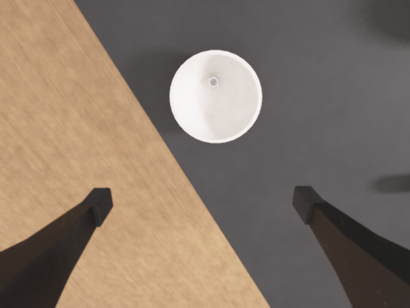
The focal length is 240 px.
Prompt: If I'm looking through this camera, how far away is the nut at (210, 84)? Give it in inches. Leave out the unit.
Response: 9.1

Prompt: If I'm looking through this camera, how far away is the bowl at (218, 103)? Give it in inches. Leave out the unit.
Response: 9.6

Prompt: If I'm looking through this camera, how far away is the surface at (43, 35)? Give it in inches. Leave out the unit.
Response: 41.3

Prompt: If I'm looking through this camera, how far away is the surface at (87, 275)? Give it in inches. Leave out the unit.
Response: 67.9

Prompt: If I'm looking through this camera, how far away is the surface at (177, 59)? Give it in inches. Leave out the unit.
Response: 9.2

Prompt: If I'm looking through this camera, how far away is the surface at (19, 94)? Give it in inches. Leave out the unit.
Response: 46.6

